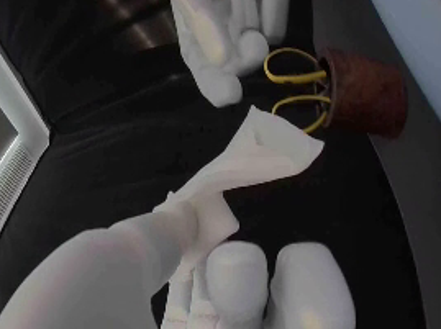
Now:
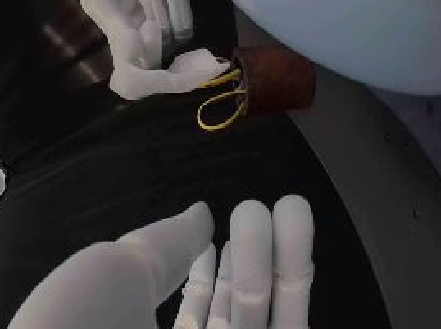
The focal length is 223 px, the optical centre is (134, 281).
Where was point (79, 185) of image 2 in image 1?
[125, 155]
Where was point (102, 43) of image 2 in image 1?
[160, 7]
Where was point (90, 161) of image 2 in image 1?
[140, 130]
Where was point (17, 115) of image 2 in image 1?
[65, 73]
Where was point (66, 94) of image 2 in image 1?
[118, 56]
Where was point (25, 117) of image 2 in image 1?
[74, 75]
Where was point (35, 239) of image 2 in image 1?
[75, 204]
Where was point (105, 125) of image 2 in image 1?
[158, 94]
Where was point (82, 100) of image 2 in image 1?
[135, 65]
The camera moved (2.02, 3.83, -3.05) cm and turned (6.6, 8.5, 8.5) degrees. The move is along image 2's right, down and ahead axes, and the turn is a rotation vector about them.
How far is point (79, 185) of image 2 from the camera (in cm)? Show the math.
Same point in image 1: (125, 155)
Lens distortion: too large to triangulate
Depth by eye ≈ 97.7 cm
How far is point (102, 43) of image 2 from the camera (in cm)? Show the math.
Same point in image 1: (160, 7)
Lens distortion: too large to triangulate
Depth by eye ≈ 88.5 cm
